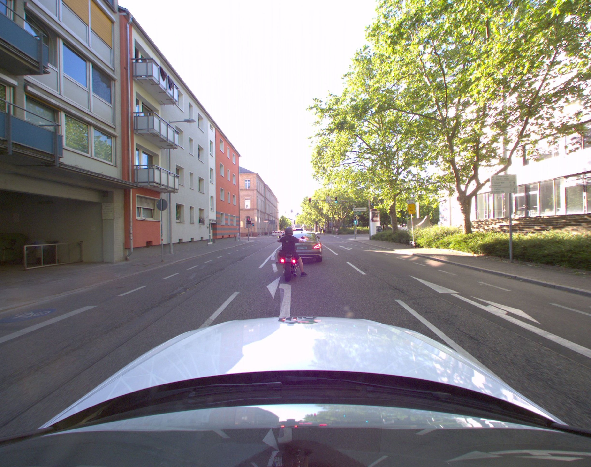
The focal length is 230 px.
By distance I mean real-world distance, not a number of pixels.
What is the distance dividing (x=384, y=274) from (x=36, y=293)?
10023 mm

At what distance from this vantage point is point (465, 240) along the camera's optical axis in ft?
41.6

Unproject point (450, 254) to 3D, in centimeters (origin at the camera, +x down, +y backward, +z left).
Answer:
(107, -1253, -822)

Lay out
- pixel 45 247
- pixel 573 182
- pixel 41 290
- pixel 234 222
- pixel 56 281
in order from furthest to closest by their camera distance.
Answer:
1. pixel 234 222
2. pixel 573 182
3. pixel 45 247
4. pixel 56 281
5. pixel 41 290

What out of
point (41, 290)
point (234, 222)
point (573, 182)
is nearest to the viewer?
point (41, 290)

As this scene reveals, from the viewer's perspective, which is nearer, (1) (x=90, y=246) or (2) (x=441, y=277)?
(2) (x=441, y=277)

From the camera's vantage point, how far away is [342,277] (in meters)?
7.37

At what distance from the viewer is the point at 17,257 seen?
35.1 ft

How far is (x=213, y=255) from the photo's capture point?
50.7ft

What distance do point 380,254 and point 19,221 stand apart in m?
18.8

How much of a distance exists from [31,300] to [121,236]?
20.7ft

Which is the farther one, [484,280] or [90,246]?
[90,246]

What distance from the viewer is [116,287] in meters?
6.94

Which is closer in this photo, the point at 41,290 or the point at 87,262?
the point at 41,290

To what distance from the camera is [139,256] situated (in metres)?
12.8

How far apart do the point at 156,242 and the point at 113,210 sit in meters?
3.45

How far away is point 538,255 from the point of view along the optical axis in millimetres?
8696

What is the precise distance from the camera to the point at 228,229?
93.5 feet

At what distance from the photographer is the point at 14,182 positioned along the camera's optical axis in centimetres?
762

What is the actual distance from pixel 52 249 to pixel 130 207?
371 cm

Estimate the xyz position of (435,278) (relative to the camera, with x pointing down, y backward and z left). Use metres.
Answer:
(1.35, -7.21, -4.27)

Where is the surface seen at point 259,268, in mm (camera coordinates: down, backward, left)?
(1365, -9292, 1421)

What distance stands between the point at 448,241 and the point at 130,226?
57.2 ft
